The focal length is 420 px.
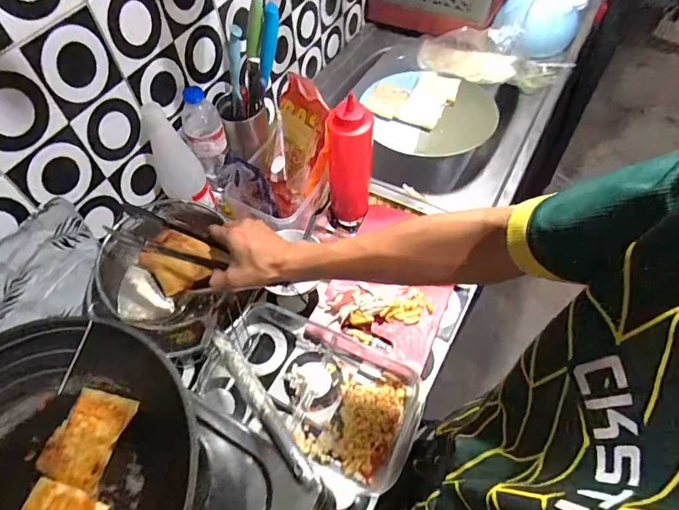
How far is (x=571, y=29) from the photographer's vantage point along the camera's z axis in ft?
3.56

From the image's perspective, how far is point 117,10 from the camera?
496 mm

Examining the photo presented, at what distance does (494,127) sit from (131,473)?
844 millimetres

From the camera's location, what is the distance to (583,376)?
34.1 centimetres

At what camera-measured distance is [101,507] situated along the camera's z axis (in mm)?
393

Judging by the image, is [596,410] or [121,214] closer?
[596,410]

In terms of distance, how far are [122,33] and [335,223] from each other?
42.8 centimetres

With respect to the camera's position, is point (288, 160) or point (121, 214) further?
point (288, 160)

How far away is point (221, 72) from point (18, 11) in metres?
0.31

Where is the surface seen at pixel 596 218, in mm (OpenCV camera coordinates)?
(180, -26, 317)

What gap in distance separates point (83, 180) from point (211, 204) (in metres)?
0.21

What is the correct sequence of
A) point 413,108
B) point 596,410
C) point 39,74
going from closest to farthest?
1. point 596,410
2. point 39,74
3. point 413,108

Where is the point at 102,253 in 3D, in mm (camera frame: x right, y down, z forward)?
(-360, -2, 614)

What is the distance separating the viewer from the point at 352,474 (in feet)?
1.77

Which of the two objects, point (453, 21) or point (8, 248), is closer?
point (8, 248)

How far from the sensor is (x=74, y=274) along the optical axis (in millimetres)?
597

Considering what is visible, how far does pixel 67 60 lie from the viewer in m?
0.47

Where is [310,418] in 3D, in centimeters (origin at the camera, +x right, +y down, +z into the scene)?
(-4.3, 22.8, 58.7)

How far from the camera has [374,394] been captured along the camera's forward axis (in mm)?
594

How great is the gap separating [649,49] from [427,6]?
1.53m

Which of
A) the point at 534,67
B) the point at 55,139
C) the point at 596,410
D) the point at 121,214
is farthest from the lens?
the point at 534,67

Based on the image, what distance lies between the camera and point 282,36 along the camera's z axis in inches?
32.17

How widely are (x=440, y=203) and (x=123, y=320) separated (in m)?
0.57
